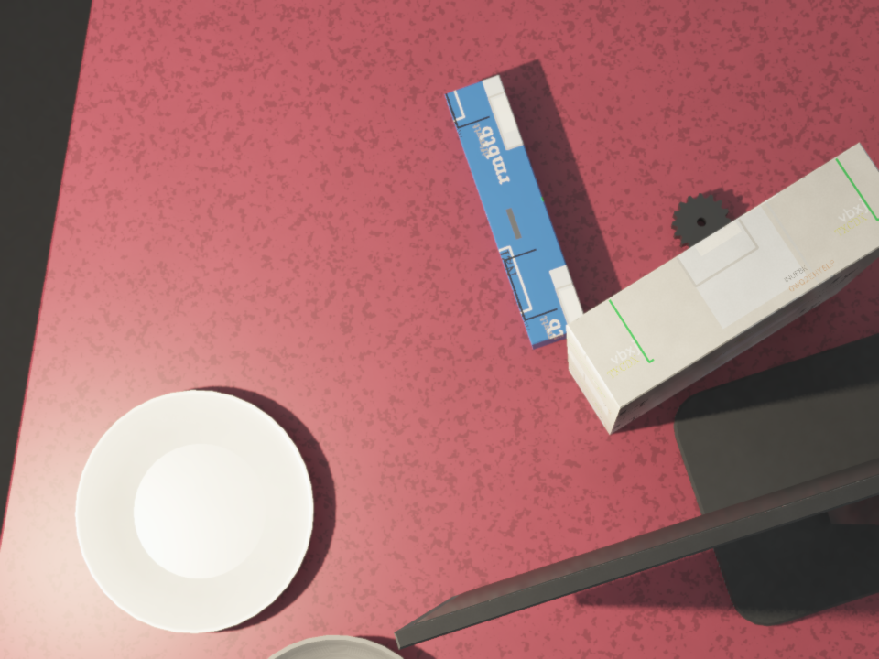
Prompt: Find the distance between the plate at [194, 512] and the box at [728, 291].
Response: Around 47.0 centimeters.

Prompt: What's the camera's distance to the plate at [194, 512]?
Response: Approximately 121.5 centimeters.

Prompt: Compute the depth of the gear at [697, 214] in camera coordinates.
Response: 119.8 centimeters or so.

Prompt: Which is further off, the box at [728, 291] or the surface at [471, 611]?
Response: The farther one is the box at [728, 291].

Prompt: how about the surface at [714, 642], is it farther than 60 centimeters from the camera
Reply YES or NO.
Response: YES

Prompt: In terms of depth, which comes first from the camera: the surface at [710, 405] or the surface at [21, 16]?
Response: The surface at [710, 405] is nearer the lens.

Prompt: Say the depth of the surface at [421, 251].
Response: Its depth is about 122.7 centimeters.

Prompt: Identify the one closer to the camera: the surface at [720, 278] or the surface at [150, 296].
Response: The surface at [720, 278], I think.

